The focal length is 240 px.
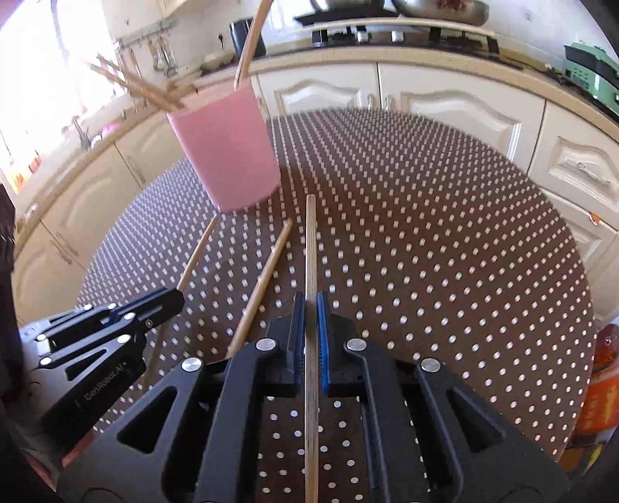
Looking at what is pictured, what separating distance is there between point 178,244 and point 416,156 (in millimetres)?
265

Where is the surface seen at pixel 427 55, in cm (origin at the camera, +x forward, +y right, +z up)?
(34.8, 24.5, 38.5)

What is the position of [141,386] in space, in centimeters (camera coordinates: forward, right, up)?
(11.8, -12.8, -11.1)

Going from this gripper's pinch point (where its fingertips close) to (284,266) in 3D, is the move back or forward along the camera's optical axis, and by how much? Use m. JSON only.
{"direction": "forward", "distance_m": 0.042}

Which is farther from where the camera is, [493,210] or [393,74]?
[393,74]

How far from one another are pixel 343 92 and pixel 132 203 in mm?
558

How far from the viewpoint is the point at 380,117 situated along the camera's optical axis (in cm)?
31.0

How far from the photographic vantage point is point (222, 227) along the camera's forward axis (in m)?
0.213

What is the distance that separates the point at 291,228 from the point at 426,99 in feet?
1.602

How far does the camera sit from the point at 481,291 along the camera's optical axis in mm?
125

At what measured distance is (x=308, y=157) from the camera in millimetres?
265

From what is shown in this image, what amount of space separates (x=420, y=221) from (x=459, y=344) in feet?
0.323

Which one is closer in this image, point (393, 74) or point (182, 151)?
point (393, 74)

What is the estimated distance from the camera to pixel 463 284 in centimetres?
13.2

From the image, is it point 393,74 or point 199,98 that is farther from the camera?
point 393,74

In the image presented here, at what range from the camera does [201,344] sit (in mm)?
140

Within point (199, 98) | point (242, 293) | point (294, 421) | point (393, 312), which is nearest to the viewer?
point (294, 421)

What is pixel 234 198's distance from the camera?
21.5cm

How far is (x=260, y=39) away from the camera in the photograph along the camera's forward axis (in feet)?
2.655

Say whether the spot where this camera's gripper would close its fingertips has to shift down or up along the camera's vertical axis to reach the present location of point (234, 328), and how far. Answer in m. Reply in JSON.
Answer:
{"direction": "down", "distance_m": 0.023}

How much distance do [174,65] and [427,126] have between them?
1.618m

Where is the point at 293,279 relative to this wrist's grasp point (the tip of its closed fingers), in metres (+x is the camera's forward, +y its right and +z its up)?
(0.033, -0.013, 0.009)

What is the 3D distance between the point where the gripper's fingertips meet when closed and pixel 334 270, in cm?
3.8

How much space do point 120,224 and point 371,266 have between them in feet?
1.138

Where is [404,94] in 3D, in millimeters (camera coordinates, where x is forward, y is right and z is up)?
(462, 220, 342)

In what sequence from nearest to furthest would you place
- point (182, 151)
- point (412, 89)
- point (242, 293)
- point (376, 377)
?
point (376, 377), point (242, 293), point (412, 89), point (182, 151)

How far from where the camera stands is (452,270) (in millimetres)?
140
